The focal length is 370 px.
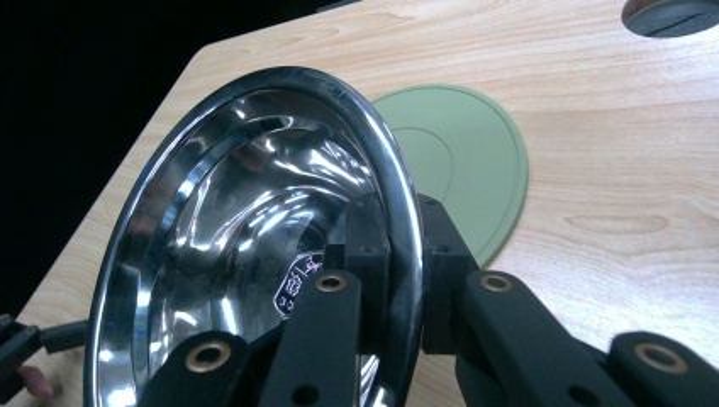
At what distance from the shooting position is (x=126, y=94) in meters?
0.62

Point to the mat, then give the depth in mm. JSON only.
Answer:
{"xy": [465, 156], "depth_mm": 211}

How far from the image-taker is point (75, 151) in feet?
1.90

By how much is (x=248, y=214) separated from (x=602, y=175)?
164 millimetres

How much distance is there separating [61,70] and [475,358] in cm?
71.3

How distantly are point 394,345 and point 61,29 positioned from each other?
2.333 ft

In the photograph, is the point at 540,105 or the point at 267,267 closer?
the point at 267,267

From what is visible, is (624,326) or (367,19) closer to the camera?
(624,326)

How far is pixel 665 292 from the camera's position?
140 mm

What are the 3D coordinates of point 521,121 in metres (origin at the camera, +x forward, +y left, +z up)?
(0.208, -0.092, 0.046)

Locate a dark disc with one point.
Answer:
[670, 16]

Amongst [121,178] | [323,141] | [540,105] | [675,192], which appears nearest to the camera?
[323,141]

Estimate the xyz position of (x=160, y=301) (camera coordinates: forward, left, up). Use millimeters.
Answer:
(148, 80, -39)

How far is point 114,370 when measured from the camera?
0.393 ft

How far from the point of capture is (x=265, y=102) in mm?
130

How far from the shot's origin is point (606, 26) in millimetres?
210

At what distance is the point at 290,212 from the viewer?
15.2 cm

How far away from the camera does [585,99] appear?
7.66 inches

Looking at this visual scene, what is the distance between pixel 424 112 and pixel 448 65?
46mm
